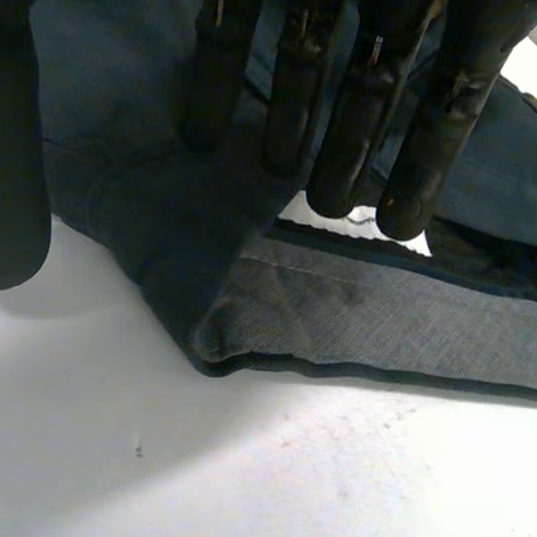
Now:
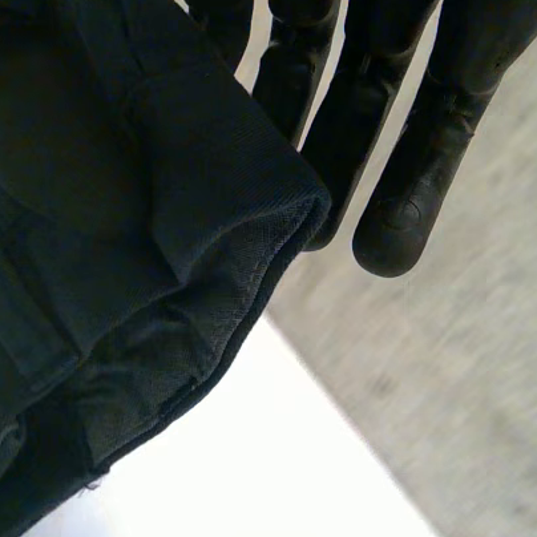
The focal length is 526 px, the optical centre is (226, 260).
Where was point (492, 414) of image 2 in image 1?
out of view
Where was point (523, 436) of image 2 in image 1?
out of view
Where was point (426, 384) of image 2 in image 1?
out of view
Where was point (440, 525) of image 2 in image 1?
out of view
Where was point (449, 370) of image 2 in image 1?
out of view
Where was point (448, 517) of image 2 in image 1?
out of view
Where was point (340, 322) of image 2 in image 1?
out of view
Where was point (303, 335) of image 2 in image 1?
out of view
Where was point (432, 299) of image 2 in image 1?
out of view
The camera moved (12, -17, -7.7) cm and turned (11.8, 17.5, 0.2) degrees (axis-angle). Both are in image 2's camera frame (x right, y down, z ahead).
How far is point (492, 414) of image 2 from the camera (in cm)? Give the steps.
Match in image 1: out of view, so can't triangulate
Estimated depth ≈ 62.3 cm
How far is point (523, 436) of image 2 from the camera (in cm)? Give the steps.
Match in image 1: out of view, so can't triangulate
Estimated depth ≈ 60.5 cm
